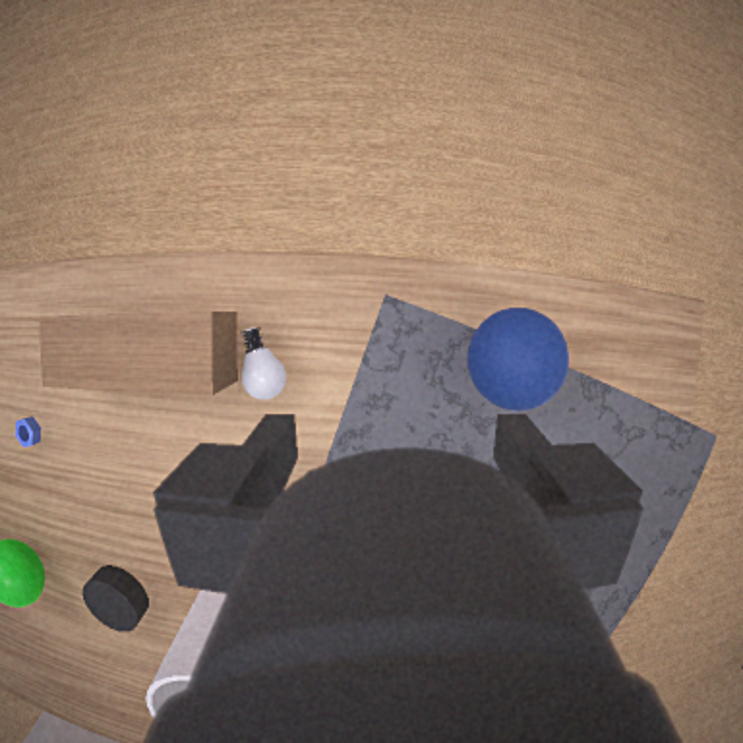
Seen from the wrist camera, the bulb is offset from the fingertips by 6.6 cm to the left.
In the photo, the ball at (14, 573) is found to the left of the gripper.
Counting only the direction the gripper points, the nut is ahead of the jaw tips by 5.6 cm.
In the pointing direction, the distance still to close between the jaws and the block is 3.5 cm.
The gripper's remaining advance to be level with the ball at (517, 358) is 3.5 cm.
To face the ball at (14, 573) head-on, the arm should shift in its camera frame down.
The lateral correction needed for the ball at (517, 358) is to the right.
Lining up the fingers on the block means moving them 12.3 cm to the left and 2.6 cm up.
